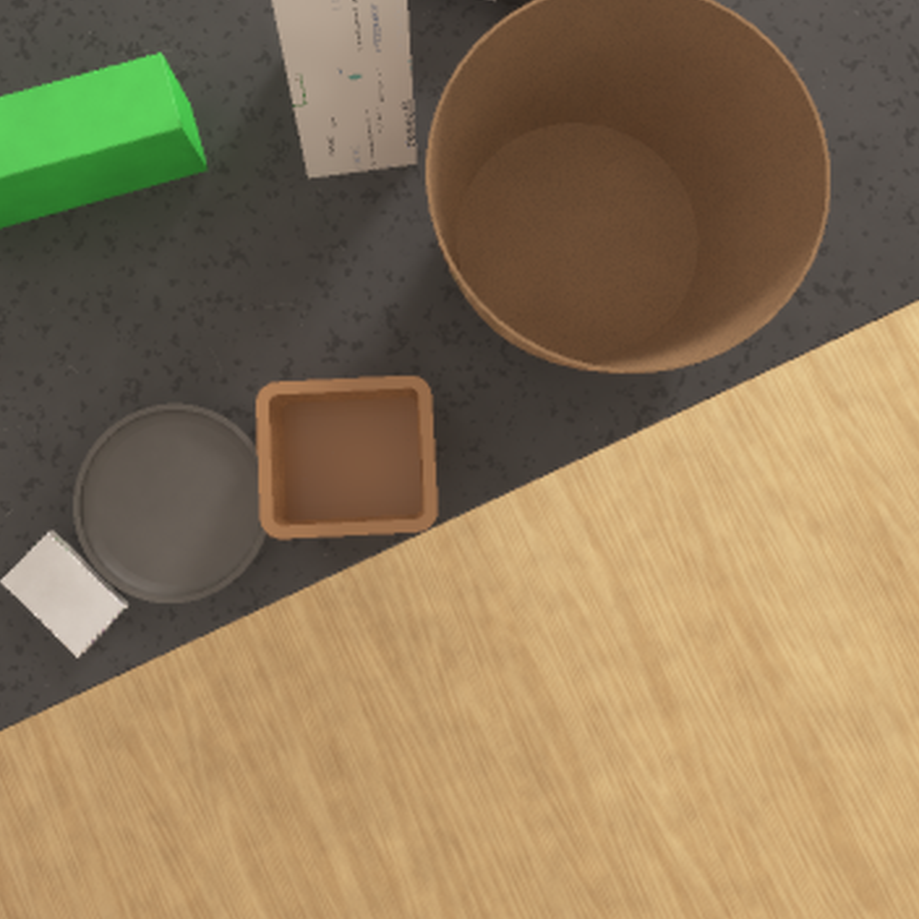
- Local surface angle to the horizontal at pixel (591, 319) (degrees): 0
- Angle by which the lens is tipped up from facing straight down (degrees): 4
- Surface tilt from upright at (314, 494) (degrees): 90
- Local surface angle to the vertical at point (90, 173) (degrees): 0
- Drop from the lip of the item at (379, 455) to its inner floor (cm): 5.9
